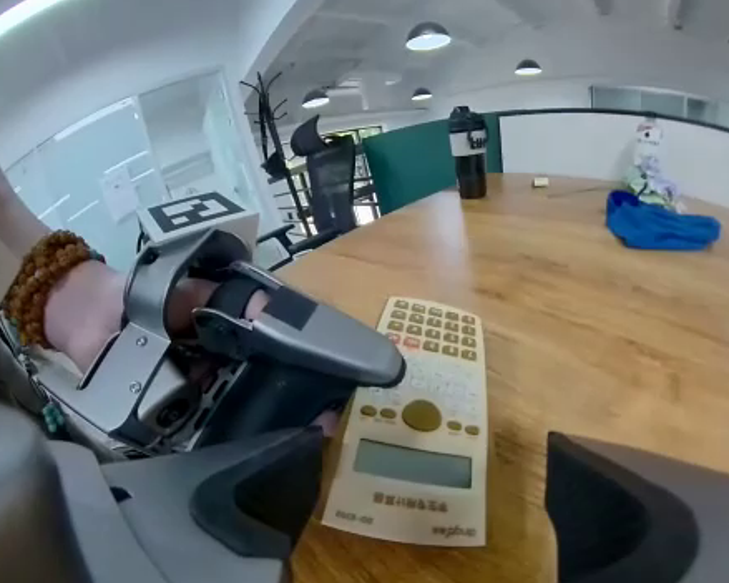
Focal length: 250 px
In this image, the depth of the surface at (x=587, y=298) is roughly 174 mm.
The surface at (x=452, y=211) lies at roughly 486 mm from the camera.
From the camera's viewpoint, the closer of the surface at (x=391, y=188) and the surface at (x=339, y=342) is the surface at (x=339, y=342).
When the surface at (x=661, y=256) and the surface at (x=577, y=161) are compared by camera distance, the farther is the surface at (x=577, y=161).
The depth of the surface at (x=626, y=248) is 213 mm.
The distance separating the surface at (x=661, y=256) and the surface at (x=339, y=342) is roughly 387 mm.
